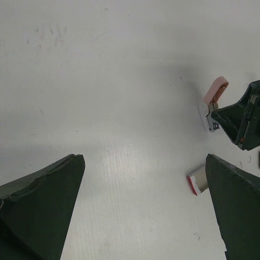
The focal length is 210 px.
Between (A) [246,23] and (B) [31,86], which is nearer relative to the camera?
(B) [31,86]

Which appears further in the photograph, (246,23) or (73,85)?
(246,23)

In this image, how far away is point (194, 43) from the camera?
0.41 meters

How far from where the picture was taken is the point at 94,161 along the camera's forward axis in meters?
0.33

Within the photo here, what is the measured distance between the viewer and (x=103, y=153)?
33.3cm

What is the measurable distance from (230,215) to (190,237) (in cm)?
31.4

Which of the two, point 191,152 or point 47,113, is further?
point 191,152

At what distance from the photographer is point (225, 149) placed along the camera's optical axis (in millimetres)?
413

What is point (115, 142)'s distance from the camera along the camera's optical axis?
341 mm

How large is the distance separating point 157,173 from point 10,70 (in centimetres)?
27.0

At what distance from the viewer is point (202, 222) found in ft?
1.25

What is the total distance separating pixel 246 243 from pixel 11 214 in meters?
0.09

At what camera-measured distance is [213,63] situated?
1.392 ft

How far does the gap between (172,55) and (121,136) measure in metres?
0.18

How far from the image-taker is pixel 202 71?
0.41 m

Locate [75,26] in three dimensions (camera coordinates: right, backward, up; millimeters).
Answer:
(-86, -340, 163)

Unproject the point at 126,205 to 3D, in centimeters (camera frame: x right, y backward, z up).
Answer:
(-0.6, -33.7, -11.9)

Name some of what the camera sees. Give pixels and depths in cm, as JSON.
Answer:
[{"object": "stapler", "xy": [217, 91], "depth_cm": 35.3}]
